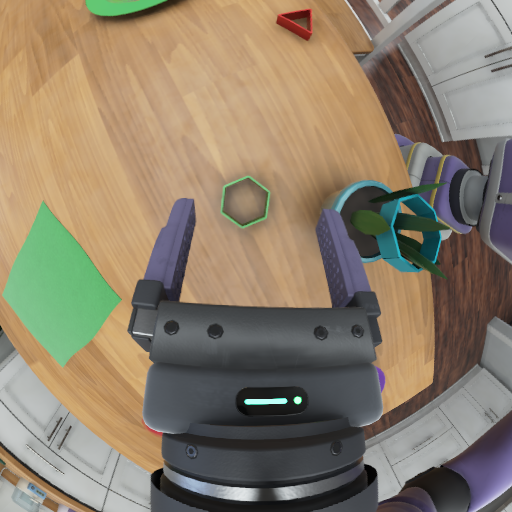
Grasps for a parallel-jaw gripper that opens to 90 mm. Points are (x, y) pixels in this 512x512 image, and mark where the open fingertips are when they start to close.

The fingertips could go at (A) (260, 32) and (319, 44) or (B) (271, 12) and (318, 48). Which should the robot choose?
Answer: B

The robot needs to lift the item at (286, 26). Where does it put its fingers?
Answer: [[268, 17], [318, 33]]

